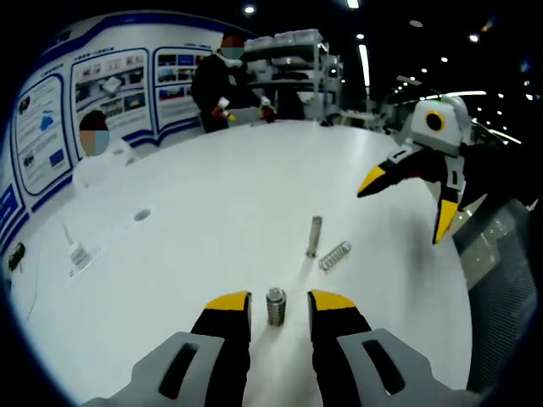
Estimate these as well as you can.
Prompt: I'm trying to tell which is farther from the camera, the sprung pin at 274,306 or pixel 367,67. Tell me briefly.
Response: Looks like pixel 367,67.

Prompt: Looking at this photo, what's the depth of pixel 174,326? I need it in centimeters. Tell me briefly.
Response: Approximately 13.5 centimetres.

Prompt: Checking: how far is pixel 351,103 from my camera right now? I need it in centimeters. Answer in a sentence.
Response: I'd say 426.4 centimetres.

